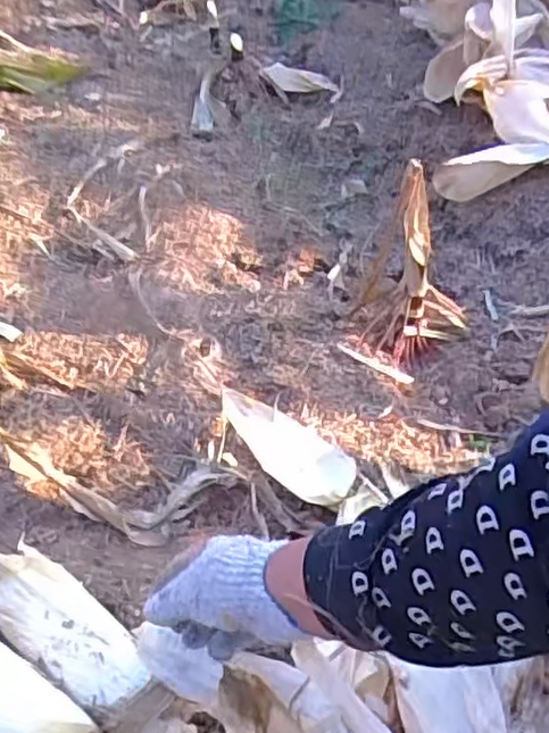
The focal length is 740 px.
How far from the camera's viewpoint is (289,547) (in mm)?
512

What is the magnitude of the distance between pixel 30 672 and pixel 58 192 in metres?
0.904

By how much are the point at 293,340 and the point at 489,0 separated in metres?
0.871

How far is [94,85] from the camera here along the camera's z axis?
1.649m

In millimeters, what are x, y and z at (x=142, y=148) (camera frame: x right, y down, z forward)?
(-259, -429, 1435)

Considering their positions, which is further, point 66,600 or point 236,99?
point 236,99

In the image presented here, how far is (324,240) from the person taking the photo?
1280mm

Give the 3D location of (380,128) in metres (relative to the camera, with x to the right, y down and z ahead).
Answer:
(0.209, -0.471, 1.462)

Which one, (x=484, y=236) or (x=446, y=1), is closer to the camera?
(x=484, y=236)

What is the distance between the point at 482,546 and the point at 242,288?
792 mm

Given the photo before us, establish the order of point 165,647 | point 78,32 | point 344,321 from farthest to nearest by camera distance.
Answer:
point 78,32 > point 344,321 > point 165,647

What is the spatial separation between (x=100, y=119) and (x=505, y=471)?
54.34 inches

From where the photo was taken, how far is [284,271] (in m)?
1.168

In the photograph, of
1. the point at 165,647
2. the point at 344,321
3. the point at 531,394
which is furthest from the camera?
the point at 344,321

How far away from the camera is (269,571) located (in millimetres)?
501

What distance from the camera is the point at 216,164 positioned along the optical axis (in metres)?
1.430

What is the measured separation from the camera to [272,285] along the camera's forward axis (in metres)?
1.143

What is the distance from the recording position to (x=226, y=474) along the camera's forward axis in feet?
2.692

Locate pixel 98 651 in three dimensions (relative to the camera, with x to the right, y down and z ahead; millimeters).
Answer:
(-151, 245, 634)

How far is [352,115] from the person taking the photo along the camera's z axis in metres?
1.514

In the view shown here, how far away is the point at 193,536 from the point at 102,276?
0.527 meters

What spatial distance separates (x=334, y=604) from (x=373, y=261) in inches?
33.03

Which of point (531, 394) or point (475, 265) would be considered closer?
point (531, 394)
